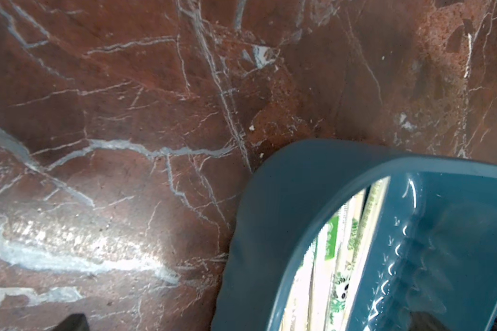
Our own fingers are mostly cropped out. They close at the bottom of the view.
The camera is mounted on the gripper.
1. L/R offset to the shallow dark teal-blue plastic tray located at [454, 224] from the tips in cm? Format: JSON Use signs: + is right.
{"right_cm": 13.5}
